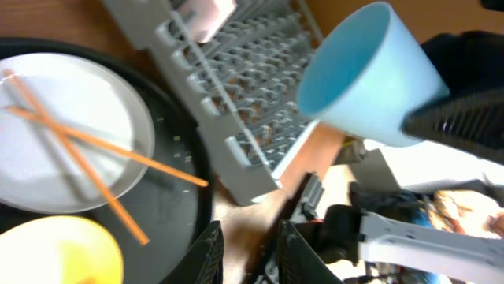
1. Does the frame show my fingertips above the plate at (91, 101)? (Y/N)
N.
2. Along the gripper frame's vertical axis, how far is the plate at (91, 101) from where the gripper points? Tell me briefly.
Move 2.5 centimetres down.
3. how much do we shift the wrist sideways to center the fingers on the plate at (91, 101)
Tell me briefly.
It comes to 21.0 centimetres to the left.
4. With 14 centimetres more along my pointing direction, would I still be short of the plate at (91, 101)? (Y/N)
Y
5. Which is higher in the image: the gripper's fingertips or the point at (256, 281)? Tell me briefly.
In the image, the gripper's fingertips appear higher than the point at (256, 281).
